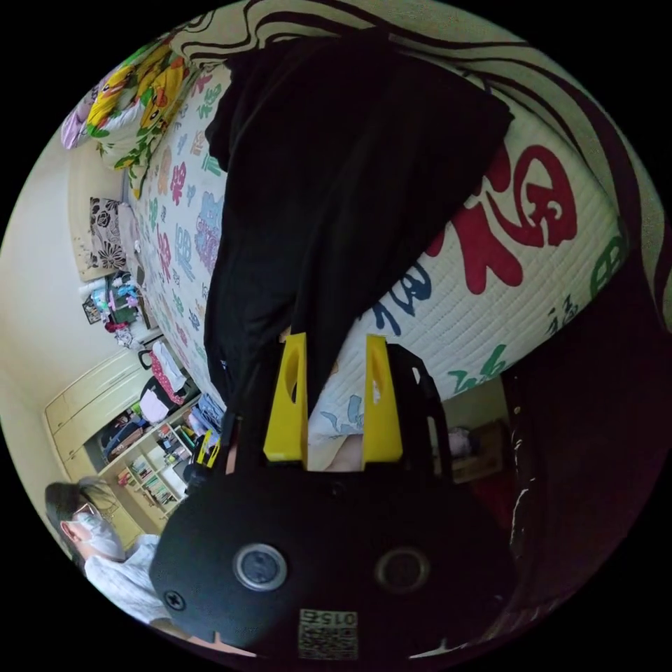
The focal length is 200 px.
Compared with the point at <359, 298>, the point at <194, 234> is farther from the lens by twelve centimetres.
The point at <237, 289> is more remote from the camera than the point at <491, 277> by seventeen centimetres.
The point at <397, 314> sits twenty-one centimetres from the camera.
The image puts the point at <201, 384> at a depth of ninety-three centimetres.
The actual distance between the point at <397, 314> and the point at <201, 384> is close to one hundred fourteen centimetres.
